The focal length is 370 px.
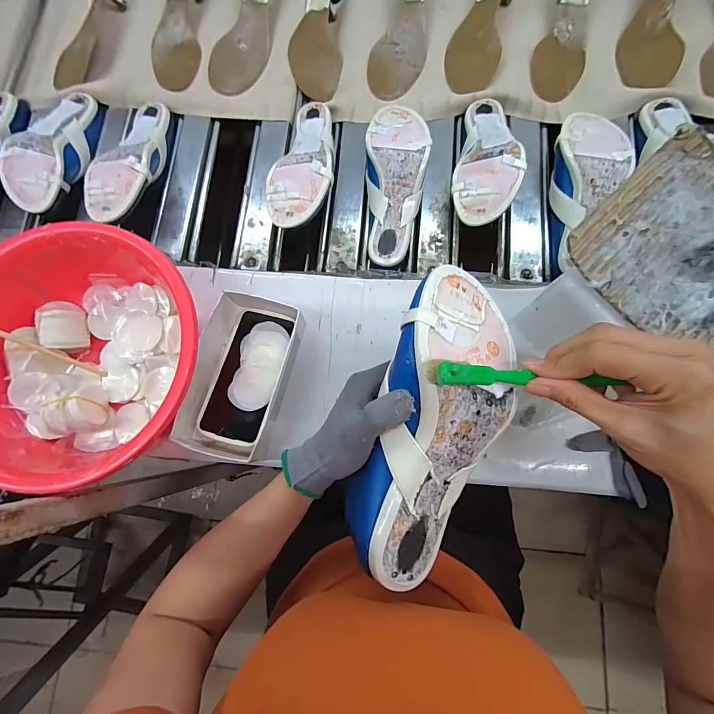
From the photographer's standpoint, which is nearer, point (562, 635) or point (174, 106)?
point (174, 106)

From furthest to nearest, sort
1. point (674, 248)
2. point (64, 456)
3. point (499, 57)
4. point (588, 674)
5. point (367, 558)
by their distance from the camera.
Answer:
point (588, 674), point (499, 57), point (64, 456), point (674, 248), point (367, 558)

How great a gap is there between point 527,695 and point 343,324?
384 mm

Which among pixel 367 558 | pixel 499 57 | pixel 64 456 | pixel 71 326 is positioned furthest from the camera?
pixel 499 57

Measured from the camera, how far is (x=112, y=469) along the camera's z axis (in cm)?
36.1

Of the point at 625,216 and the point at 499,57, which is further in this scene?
the point at 499,57

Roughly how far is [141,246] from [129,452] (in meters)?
0.218

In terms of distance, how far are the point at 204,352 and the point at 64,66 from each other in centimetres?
62.1

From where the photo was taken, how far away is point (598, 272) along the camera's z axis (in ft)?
1.021

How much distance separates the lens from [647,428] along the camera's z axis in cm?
21.0

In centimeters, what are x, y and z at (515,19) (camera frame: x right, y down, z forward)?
(26.4, -56.2, 61.7)

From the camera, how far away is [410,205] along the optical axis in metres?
0.522

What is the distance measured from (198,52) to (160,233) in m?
0.340

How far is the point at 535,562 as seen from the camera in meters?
1.226

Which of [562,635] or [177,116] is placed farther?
[562,635]

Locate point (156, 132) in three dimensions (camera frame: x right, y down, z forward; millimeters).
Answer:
(-308, -343, 567)

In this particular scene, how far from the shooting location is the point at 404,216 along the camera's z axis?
52.4 centimetres

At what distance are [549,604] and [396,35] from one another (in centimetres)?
154.4

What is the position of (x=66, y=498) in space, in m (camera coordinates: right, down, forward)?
(-0.290, 0.141, 0.368)

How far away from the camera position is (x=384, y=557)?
258 millimetres

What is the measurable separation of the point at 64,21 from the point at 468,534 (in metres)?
1.113

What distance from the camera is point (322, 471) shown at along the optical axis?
11.75 inches

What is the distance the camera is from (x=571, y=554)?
1.163 meters
